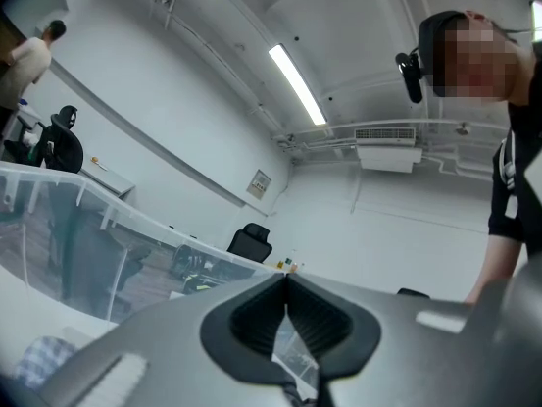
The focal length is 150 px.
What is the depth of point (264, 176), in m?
3.255
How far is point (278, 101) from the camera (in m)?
2.532
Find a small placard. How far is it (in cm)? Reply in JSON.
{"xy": [259, 182], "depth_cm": 319.3}
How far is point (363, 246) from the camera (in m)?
2.117
